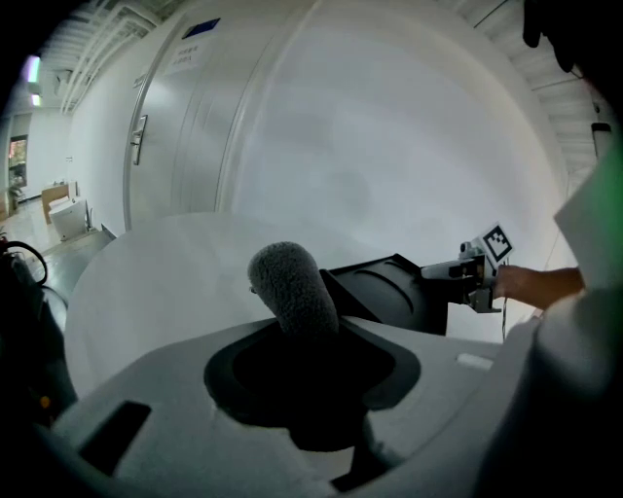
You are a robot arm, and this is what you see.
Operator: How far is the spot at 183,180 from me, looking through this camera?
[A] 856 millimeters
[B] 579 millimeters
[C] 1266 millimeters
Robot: [B]
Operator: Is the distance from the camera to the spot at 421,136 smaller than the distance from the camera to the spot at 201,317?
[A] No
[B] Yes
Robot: [A]
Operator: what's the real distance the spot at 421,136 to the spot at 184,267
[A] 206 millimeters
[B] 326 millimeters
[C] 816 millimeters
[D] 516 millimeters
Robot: [C]
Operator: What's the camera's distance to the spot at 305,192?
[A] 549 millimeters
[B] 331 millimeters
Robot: [A]
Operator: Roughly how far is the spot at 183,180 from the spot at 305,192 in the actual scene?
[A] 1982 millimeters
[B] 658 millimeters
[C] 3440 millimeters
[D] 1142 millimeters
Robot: [B]
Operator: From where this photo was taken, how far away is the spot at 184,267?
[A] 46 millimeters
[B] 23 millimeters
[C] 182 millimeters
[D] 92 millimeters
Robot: [C]
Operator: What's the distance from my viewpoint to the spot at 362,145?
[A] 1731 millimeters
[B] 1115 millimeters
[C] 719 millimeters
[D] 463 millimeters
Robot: [D]
